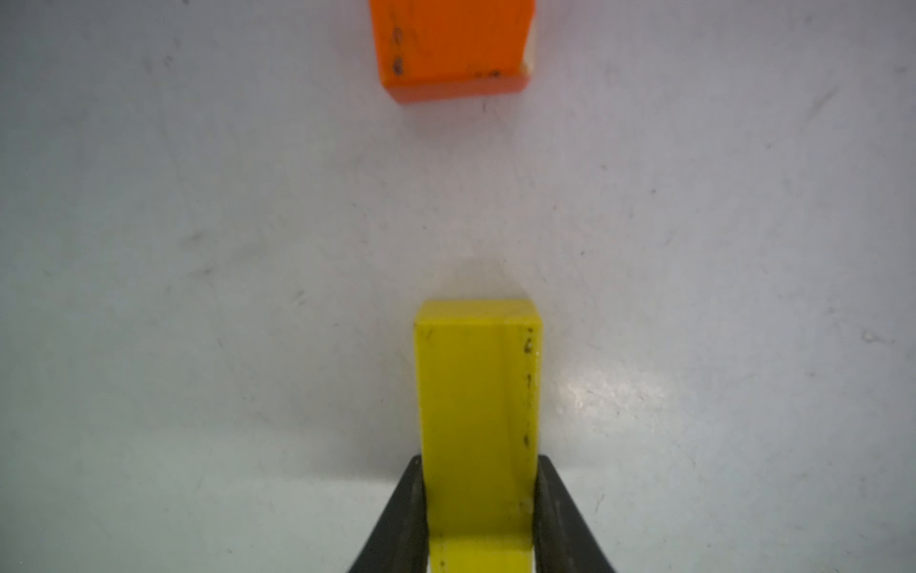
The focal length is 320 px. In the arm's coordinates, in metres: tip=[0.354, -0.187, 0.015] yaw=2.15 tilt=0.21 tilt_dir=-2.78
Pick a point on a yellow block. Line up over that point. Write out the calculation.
Yellow block: pixel (476, 397)
Going straight down, the gripper lands at: (474, 470)
Offset right in the picture ~ -0.001 m
Offset up in the picture ~ 0.032 m
Picture right, in the arm's axes = (cos(yaw), sin(yaw)) = (cos(2.15), sin(2.15)) = (-0.547, 0.837)
Picture up, in the arm's axes = (-sin(yaw), cos(yaw)) = (-0.837, -0.547)
Move = offset right * picture right + offset up * picture up = -0.001 * (-0.547, 0.837) + 0.032 * (-0.837, -0.547) = (-0.026, -0.018) m
Goal = tip + move = (0.354, -0.187) + (-0.026, -0.018) = (0.328, -0.205) m
Distance to move = sqrt((-0.026)**2 + (-0.018)**2) = 0.032 m
Lined up before the move (within 0.02 m)? 0.032 >= 0.02, so no
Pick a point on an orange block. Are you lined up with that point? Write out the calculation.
Orange block: pixel (451, 45)
Going straight down, the gripper lands at: (474, 470)
Offset right in the picture ~ -0.004 m
Offset up in the picture ~ 0.096 m
Picture right, in the arm's axes = (cos(yaw), sin(yaw)) = (cos(2.15), sin(2.15)) = (-0.547, 0.837)
Picture up, in the arm's axes = (-sin(yaw), cos(yaw)) = (-0.837, -0.547)
Move = offset right * picture right + offset up * picture up = -0.004 * (-0.547, 0.837) + 0.096 * (-0.837, -0.547) = (-0.078, -0.056) m
Goal = tip + move = (0.354, -0.187) + (-0.078, -0.056) = (0.276, -0.243) m
Distance to move = sqrt((-0.078)**2 + (-0.056)**2) = 0.096 m
Lined up (within 0.02 m)? 0.096 >= 0.02, so no
